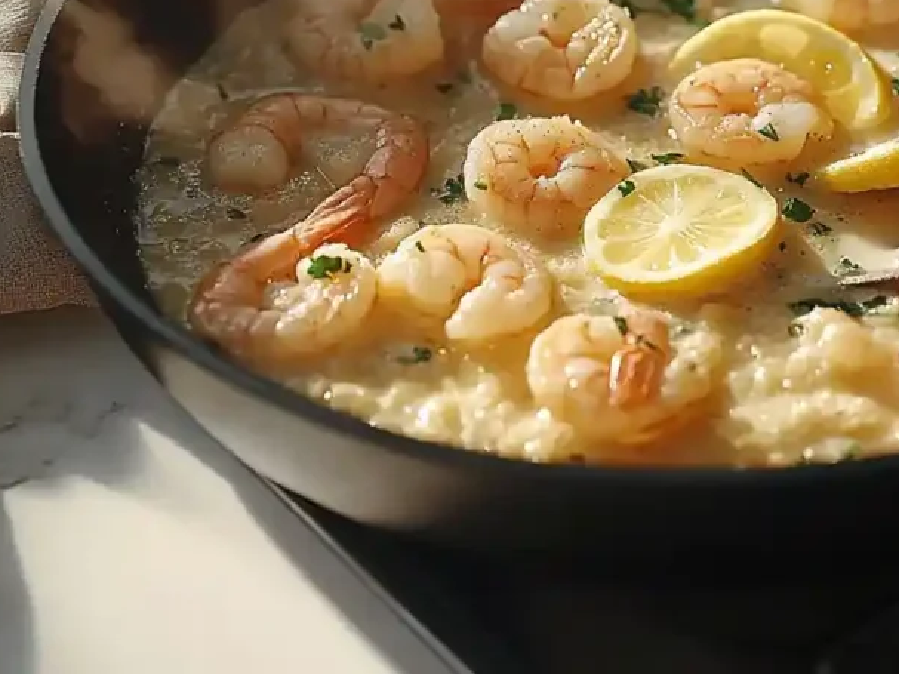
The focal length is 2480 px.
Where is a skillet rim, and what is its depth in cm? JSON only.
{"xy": [599, 470], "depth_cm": 46.7}
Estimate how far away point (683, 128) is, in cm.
61.6
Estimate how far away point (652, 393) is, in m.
0.534
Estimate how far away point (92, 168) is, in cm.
60.9
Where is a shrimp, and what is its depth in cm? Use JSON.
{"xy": [288, 129], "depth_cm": 62.2}
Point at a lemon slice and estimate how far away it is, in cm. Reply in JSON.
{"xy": [797, 57], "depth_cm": 63.7}
